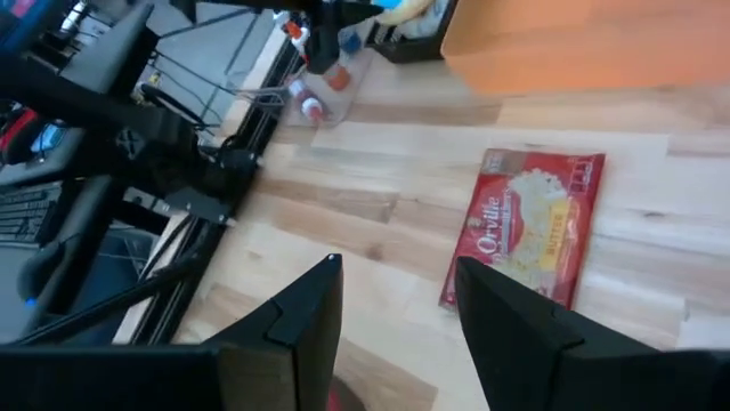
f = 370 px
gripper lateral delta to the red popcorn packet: 5.1 inches to the right
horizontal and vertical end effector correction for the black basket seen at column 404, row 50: 1.5 inches to the right, 3.0 inches up
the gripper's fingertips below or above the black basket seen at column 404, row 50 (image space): below
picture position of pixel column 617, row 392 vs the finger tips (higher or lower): lower
